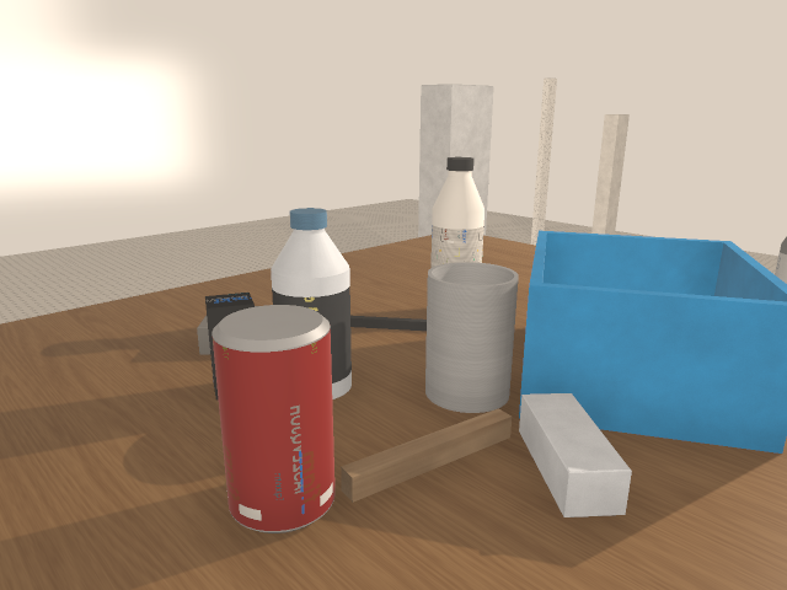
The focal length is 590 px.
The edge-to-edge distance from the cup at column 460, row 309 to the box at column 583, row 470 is 4cm.
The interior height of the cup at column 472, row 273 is 11cm.
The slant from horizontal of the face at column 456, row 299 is 90°.
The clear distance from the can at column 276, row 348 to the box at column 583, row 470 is 14cm.
